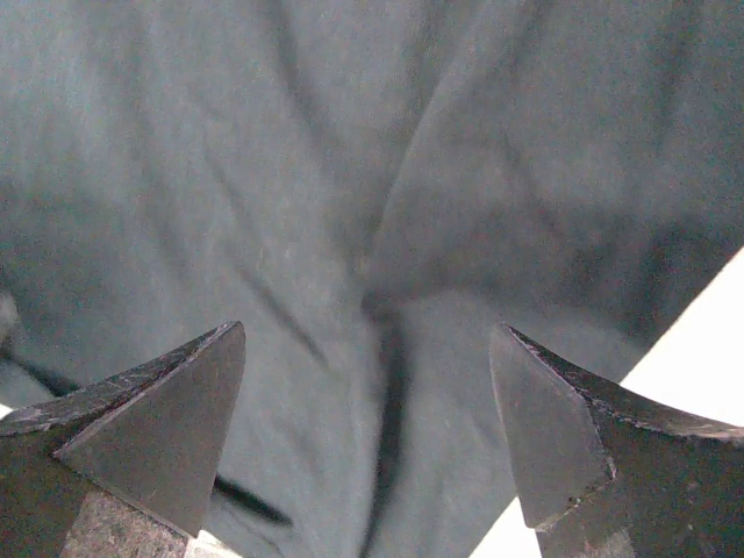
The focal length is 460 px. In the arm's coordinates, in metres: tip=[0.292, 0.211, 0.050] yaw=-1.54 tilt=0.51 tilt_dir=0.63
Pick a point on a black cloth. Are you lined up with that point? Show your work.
Black cloth: at (370, 183)
Where the gripper would land: (398, 282)
Error right in the picture ≈ -0.011 m
Error up in the picture ≈ 0.039 m
Picture right, in the arm's axes = (cos(yaw), sin(yaw)) = (cos(-1.54), sin(-1.54)) = (0.031, -1.000)
Picture up, in the arm's axes = (-sin(yaw), cos(yaw)) = (1.000, 0.031)
Move = error right · picture right + error up · picture up = -0.011 · (0.031, -1.000) + 0.039 · (1.000, 0.031) = (0.039, 0.012) m
Goal = tip + move = (0.292, 0.211) + (0.039, 0.012) = (0.331, 0.223) m
Distance to move = √(0.039² + 0.012²) = 0.041 m
Lined up (within 0.02 m)? 0.041 ≥ 0.02, so no
